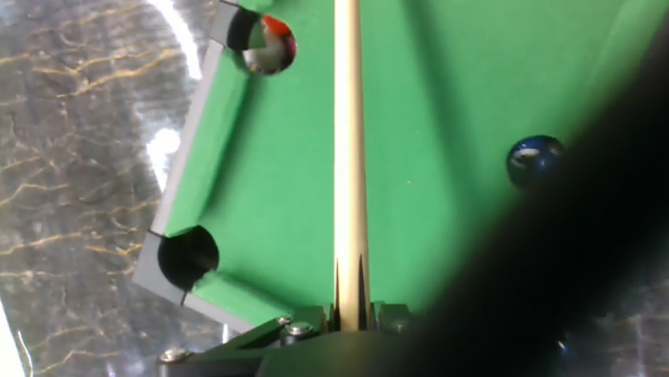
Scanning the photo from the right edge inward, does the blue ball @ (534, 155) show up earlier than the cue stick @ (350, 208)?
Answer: Yes.
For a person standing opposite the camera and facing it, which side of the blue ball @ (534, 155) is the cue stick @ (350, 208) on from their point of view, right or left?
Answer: Right.
